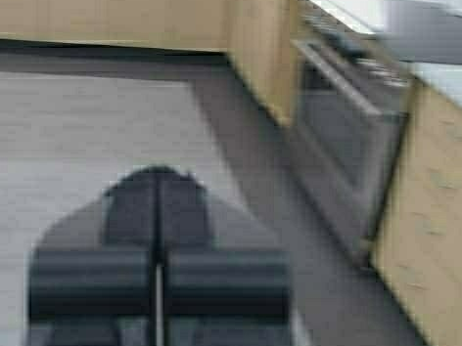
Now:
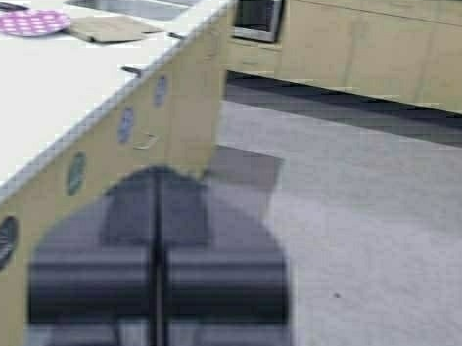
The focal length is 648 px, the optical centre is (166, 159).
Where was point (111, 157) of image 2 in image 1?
out of view
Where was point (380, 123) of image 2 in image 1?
[83, 68]
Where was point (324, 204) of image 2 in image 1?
[31, 162]
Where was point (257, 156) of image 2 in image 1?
out of view
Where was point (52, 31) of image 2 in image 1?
out of view
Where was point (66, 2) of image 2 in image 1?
out of view
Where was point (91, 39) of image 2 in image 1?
out of view
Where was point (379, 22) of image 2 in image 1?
out of view
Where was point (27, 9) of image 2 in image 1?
out of view
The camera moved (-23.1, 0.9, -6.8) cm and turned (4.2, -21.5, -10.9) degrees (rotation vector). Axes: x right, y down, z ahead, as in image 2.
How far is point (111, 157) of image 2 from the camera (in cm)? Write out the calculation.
Match in image 1: out of view, so can't triangulate
Depth ≈ 151.2 cm
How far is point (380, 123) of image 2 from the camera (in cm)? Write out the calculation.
Match in image 1: (83, 68)
Lens distortion: small
Without the rotation = (83, 68) rotated by (-4.2, 21.5, 10.9) degrees = (343, 124)
Shift in x = 343 − 380 = -37 px
Pixels from centre = 343 − 166 = 177 px
Depth = (focal length × move right − pixels from centre × move ahead) / shift = (648 × (-23.1) − 177 × (-6.8)) / (-37) = (-14968.8 − (-1203.6)) / (-37) = -13765.2 / (-37) = 372.0 cm
